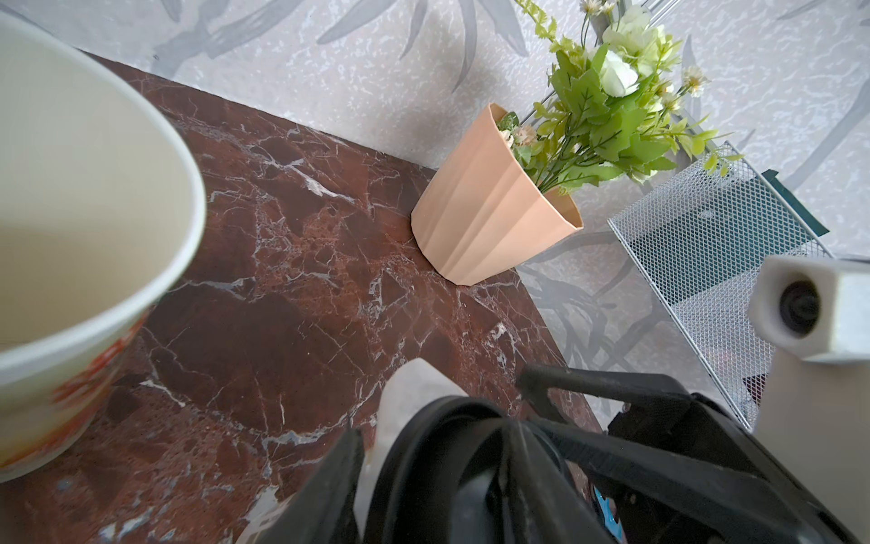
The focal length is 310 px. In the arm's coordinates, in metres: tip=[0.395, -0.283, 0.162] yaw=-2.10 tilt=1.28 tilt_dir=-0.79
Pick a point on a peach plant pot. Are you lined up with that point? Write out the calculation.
Peach plant pot: at (485, 221)
Going straight down, the gripper lands at: (433, 443)
Offset right in the picture ≈ 0.140 m
Offset up in the picture ≈ 0.260 m
Picture right, in the arm's axes = (cos(yaw), sin(yaw)) = (cos(-2.10), sin(-2.10)) = (-0.505, -0.863)
Picture up, in the arm's axes = (-sin(yaw), cos(yaw)) = (0.863, -0.505)
Move = offset right × picture right + offset up × picture up = 0.140 × (-0.505, -0.863) + 0.260 × (0.863, -0.505) = (0.154, -0.252) m
New position = tip + move = (0.395, -0.283) + (0.154, -0.252) = (0.549, -0.535) m
Length of the move = √(0.154² + (-0.252)²) = 0.295 m
Lined up (within 0.02 m)? 0.295 ≥ 0.02, so no
